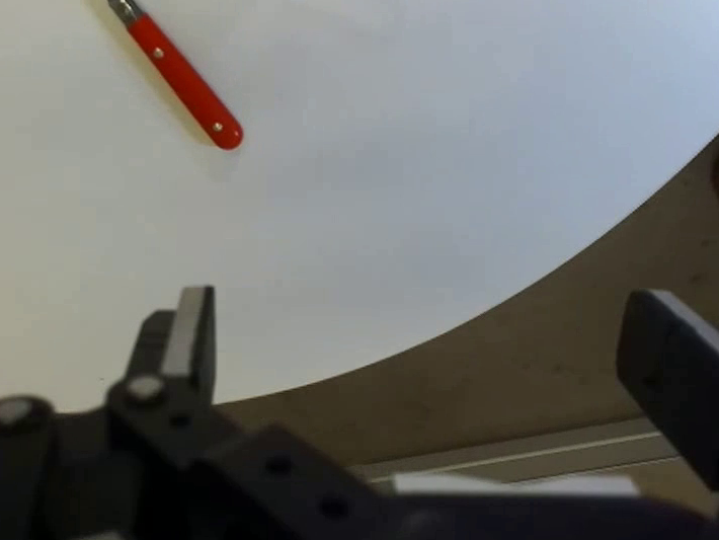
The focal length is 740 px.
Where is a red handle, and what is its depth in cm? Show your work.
Location: (205, 105)
Endpoints: (136, 19), (236, 146)
Size in pixels = √((236 - 136)² + (146 - 19)²) = 162 px
Real size ≈ 8.6 cm
Distance from the camera = focal length · real size / size in pixels = 740 · 8.6 / 162 = 39.3 cm
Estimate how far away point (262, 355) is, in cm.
48.5
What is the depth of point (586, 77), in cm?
39.7
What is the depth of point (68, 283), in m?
0.472
